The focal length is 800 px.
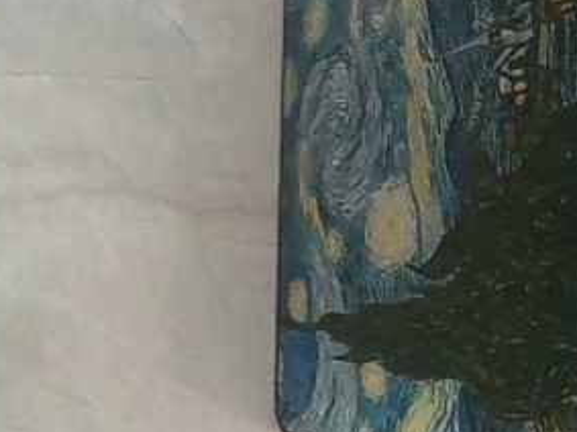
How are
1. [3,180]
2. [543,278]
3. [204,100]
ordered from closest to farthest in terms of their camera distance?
[543,278]
[3,180]
[204,100]

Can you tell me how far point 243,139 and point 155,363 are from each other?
3.93 inches

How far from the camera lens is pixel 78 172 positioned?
1.034ft

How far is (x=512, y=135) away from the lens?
220 mm

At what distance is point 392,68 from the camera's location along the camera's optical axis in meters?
0.275

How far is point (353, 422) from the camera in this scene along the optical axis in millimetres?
285

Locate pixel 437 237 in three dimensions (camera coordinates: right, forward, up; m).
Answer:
(0.047, 0.248, -0.007)

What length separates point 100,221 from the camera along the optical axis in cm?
31.8

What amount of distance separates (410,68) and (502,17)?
4.4 cm

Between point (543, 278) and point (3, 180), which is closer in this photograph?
point (543, 278)

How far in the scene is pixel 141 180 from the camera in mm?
325

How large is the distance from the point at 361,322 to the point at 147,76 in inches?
5.21

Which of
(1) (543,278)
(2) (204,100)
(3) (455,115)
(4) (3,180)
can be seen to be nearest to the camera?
(1) (543,278)

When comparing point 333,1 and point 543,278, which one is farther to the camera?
point 333,1

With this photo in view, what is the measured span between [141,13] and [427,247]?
15.7 cm

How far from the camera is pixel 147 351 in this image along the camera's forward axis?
322 millimetres

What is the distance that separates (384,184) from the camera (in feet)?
0.905

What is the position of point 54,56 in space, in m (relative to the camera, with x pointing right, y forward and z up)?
(-0.088, 0.314, 0.060)

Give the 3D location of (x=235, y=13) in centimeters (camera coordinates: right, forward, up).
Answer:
(-2.2, 34.5, 8.6)

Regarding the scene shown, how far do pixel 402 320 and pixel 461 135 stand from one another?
0.212 feet

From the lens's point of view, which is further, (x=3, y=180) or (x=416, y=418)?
(x=3, y=180)

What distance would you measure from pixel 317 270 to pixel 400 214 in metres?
0.060

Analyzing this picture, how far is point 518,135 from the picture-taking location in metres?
0.218
